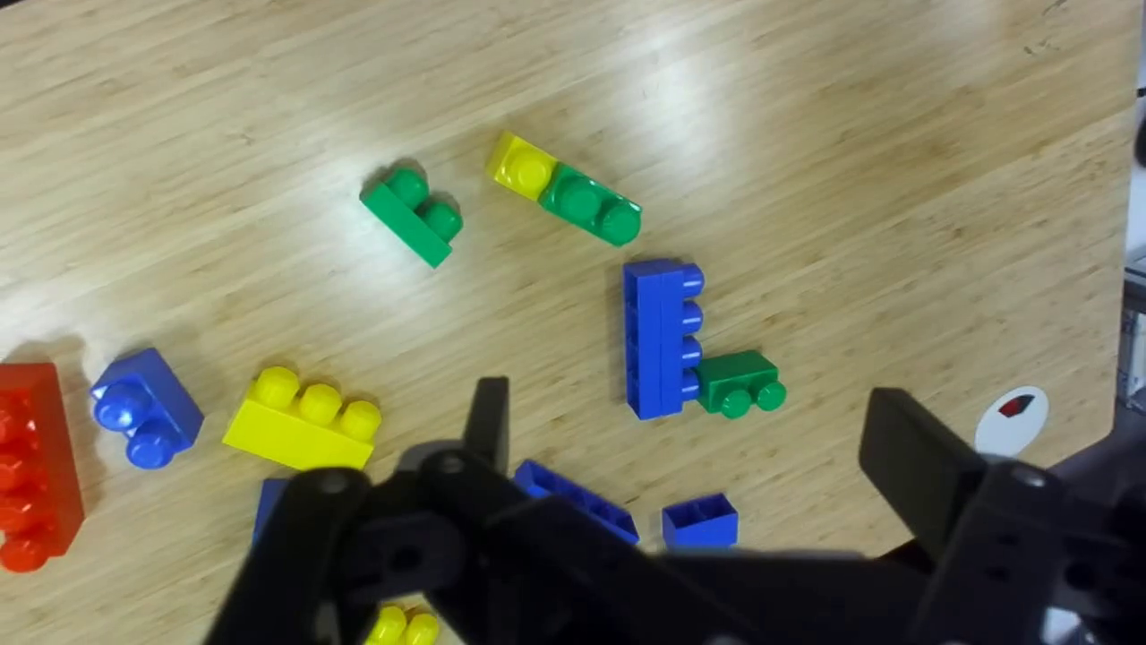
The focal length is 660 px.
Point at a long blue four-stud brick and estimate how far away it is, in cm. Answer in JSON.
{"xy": [656, 341], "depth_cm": 51.0}
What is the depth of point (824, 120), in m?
0.517
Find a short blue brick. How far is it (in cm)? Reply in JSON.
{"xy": [700, 528], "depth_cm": 61.7}
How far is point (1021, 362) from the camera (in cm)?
69.8
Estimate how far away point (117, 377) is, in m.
0.410
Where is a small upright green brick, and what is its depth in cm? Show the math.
Location: (739, 385)
Edge pixels: (700, 392), (778, 377)
Span in the image = sqrt((778 - 700)^2 + (392 - 377)^2) = 79 px
True span: about 6.5 cm
Distance from the camera = focal length * true span / span in the image = 660 * 6.5 / 79 = 54.3 cm
